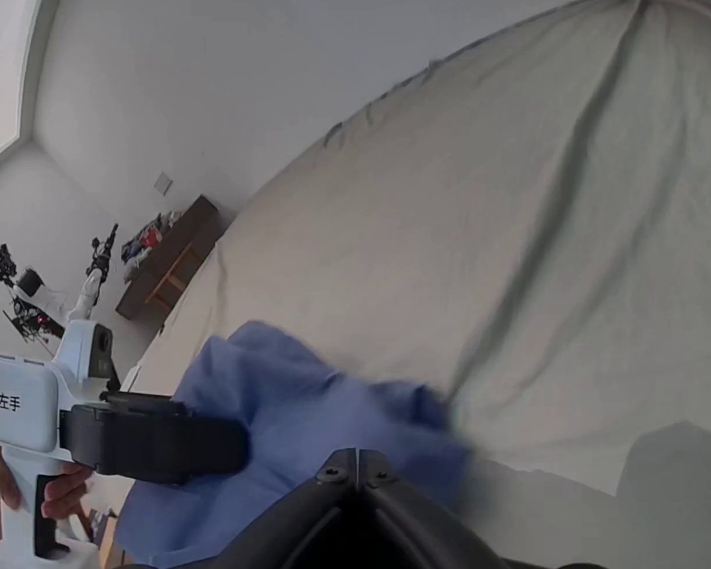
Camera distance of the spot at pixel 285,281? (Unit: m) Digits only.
0.494
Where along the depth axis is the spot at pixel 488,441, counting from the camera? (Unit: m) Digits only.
0.150
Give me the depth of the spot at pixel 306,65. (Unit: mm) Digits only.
1183
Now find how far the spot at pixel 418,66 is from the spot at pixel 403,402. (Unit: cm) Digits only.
130.5
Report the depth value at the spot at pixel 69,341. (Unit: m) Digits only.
0.162
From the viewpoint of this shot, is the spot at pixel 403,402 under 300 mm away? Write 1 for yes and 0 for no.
1
